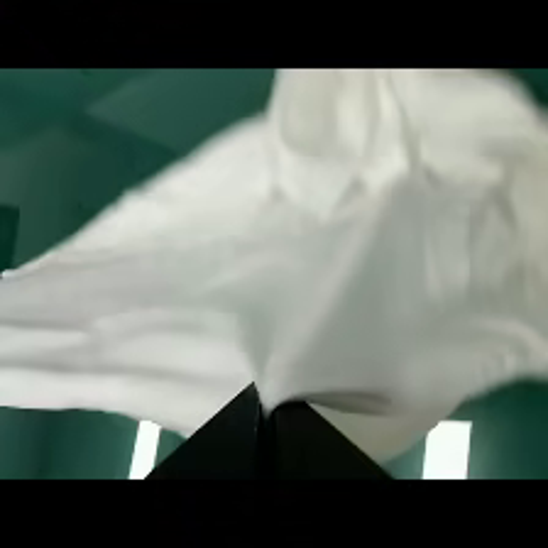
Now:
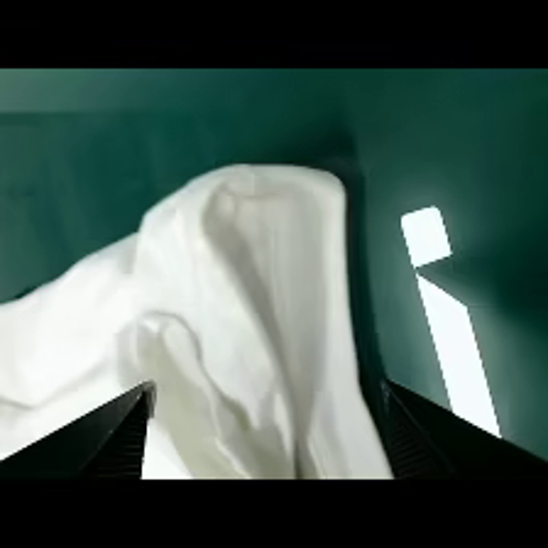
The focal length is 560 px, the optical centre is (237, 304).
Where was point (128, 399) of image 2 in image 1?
on the gripper
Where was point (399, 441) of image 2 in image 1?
on the gripper
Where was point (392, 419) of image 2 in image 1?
on the gripper
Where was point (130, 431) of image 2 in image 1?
on the gripper
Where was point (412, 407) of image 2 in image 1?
on the gripper
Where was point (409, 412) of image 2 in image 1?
on the gripper
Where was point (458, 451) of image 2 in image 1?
on the gripper
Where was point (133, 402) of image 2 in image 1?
on the gripper
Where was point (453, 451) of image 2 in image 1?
on the gripper
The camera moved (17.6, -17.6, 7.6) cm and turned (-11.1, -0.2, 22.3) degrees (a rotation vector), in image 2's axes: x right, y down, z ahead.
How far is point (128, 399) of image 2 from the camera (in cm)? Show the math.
Same point in image 1: it moves with the camera, so can't triangulate
Depth ≈ 14.9 cm
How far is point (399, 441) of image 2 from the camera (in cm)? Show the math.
Same point in image 1: it moves with the camera, so can't triangulate
Depth ≈ 14.8 cm
